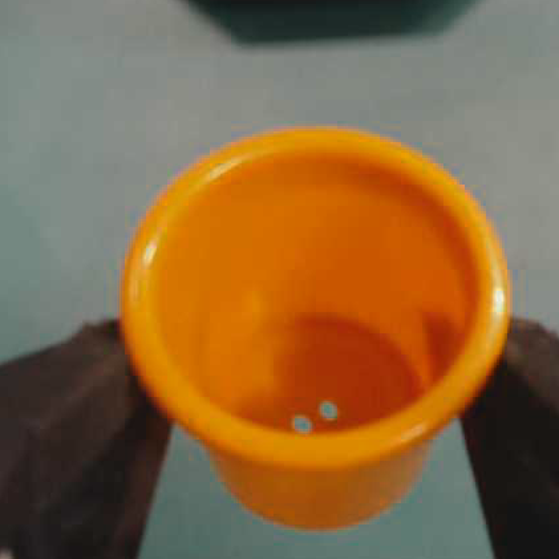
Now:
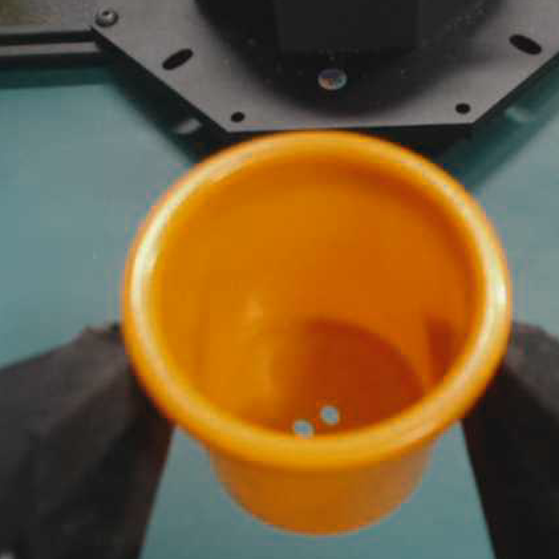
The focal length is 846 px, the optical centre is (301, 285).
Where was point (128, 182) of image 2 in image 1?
[185, 132]
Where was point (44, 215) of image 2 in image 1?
[118, 156]
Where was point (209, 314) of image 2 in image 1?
moved
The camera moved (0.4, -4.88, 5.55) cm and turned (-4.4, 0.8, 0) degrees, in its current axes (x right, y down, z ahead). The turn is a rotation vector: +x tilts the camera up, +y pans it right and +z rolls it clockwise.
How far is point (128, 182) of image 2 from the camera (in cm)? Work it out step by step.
Match in image 1: (185, 132)
Lens distortion: small
Without the rotation = (185, 132) rotated by (4.4, -0.8, 0) degrees = (171, 63)
Parallax in y = 63 - 182 = -119 px
Pixels from centre = 63 - 285 = -222 px
Depth = (focal length * move down - pixels from centre * move ahead) / parallax = (846 * (-4.88) - (-222) * 5.55) / (-119) = (-4128.48 - (-1232.1)) / (-119) = -2896.38 / (-119) = 24.3 cm
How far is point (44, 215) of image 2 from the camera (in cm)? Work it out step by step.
Match in image 1: (118, 156)
Lens distortion: small
Without the rotation = (118, 156) rotated by (4.4, -0.8, 0) degrees = (103, 88)
Parallax in y = 88 - 215 = -127 px
Pixels from centre = 88 - 285 = -197 px
Depth = (focal length * move down - pixels from centre * move ahead) / parallax = (846 * (-4.88) - (-197) * 5.55) / (-127) = (-4128.48 - (-1093.35)) / (-127) = -3035.13 / (-127) = 23.9 cm
